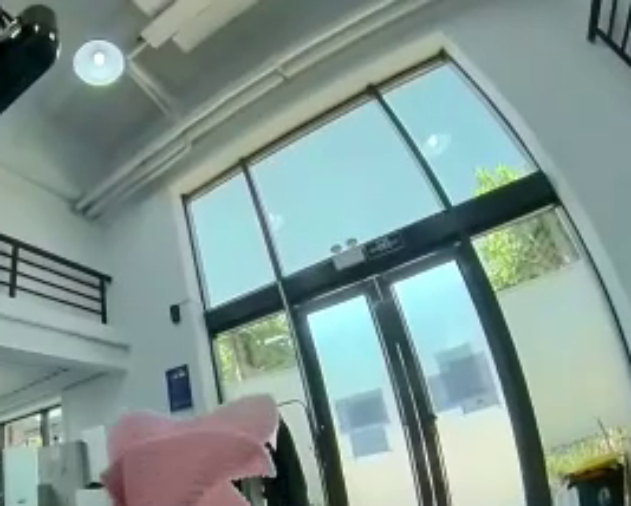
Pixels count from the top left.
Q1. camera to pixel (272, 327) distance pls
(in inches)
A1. Estimated at 136.1 inches.

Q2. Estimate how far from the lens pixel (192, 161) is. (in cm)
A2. 417.7 centimeters, roughly.

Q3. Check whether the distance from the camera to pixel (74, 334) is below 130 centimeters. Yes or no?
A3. No.

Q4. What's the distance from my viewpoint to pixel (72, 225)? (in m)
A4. Approximately 3.825 meters.

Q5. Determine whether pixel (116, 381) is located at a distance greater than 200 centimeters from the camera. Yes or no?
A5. Yes.

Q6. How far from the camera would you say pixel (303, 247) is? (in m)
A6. It's about 3.711 meters away.

